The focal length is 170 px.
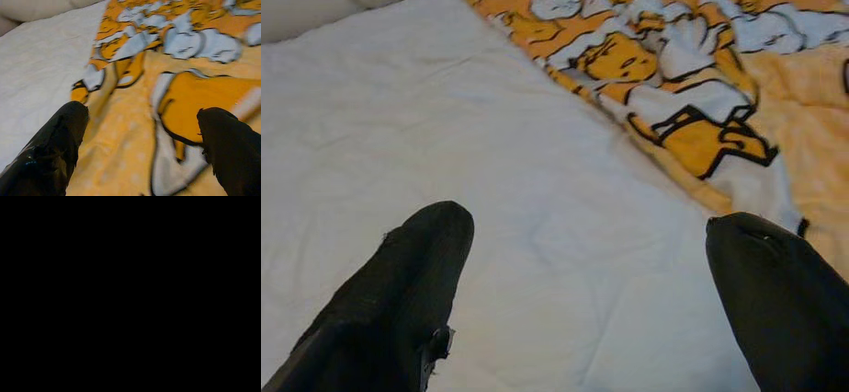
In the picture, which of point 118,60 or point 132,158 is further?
point 118,60

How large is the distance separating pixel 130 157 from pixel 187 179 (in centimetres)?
7.4

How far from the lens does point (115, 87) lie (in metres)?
0.321

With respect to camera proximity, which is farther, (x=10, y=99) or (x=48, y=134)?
(x=10, y=99)

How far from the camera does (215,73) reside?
298mm

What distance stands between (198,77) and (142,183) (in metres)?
0.164

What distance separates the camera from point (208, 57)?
0.343 m

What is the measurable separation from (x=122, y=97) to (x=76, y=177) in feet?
0.481

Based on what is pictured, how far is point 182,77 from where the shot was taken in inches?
9.66

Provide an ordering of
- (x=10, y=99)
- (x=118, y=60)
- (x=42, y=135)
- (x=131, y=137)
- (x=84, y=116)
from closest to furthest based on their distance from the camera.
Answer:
(x=42, y=135)
(x=84, y=116)
(x=131, y=137)
(x=118, y=60)
(x=10, y=99)

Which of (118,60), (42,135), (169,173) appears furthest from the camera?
(118,60)

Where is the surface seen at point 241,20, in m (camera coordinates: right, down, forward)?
(0.285, -0.202, 0.431)

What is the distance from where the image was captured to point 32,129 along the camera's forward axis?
335 millimetres

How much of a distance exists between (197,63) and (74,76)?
30.4 cm

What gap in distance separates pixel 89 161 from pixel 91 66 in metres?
0.221

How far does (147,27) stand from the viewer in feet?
1.668

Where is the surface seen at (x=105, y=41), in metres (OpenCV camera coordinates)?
(-0.087, -0.182, 0.536)

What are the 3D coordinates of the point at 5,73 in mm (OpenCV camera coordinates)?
(-433, -82, 563)

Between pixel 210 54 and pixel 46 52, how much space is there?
0.564 m

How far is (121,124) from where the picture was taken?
260 millimetres

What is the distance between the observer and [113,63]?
337mm

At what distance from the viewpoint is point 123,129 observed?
0.254m

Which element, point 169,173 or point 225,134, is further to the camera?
point 169,173
